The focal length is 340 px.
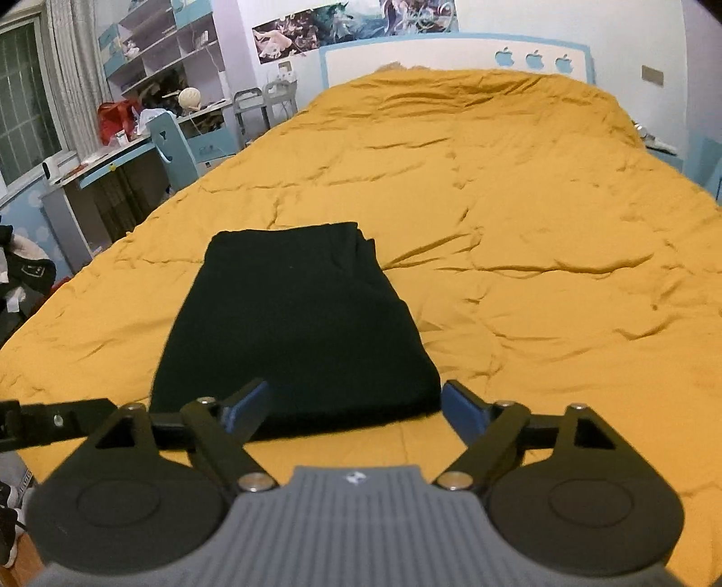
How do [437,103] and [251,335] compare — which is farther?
[437,103]

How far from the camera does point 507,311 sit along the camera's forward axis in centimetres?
36.8

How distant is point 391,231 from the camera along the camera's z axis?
561mm

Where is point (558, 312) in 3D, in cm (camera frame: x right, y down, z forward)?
(23.0, 1.3, 35.2)

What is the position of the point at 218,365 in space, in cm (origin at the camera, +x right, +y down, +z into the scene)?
(-15.3, 6.7, 33.4)

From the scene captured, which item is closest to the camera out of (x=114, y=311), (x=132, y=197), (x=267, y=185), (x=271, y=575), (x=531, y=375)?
(x=271, y=575)

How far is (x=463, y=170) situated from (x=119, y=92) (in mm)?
3202

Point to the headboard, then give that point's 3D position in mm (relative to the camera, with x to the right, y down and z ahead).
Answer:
(451, 52), at (508, -1415, 1501)

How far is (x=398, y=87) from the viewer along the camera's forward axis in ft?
4.662

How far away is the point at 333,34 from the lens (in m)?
1.625

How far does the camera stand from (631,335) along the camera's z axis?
0.295 m

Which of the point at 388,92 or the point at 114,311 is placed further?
the point at 388,92

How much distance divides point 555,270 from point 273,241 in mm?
438

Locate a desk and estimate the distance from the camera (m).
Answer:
(113,167), 1.686 m

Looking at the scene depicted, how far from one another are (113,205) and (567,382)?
3117 mm

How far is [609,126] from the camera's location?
1.025 metres

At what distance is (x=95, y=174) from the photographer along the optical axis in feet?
5.259

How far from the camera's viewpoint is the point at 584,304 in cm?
35.6

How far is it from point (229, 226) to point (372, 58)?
1.661m
